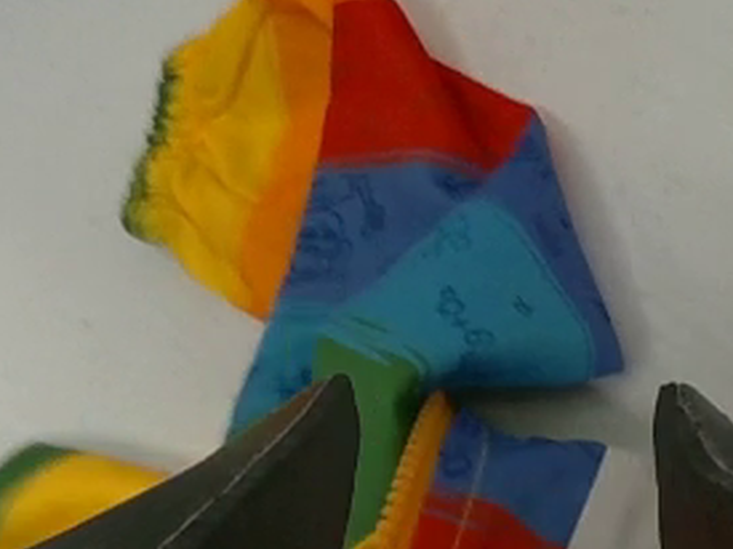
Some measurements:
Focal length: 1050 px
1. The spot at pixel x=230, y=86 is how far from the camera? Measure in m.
Around 0.404 metres.
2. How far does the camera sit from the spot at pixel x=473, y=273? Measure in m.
Around 0.272 metres.
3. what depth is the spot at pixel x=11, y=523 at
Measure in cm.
Around 37.0 centimetres.
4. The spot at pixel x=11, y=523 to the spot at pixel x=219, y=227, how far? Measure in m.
Around 0.120 metres.
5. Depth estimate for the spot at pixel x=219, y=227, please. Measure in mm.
Around 385 millimetres.
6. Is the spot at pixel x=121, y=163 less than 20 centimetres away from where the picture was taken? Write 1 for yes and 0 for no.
0
